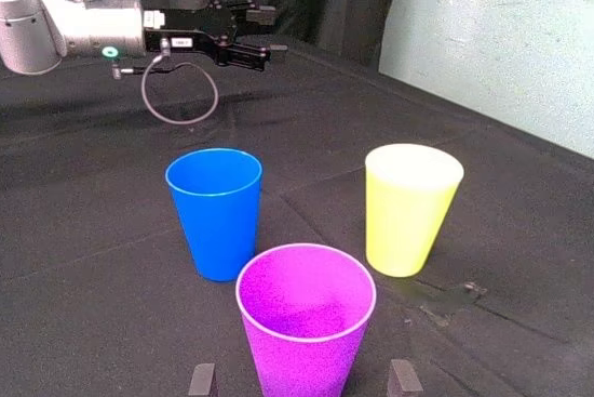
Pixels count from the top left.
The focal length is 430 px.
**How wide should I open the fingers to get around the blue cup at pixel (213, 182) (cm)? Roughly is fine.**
Approximately 5 cm

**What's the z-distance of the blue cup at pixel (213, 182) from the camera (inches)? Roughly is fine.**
Approximately 12 in

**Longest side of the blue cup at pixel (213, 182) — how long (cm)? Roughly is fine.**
Approximately 10 cm

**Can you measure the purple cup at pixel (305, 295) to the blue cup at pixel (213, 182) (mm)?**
Approximately 126 mm

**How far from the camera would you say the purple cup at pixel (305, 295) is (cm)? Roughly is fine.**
Approximately 23 cm

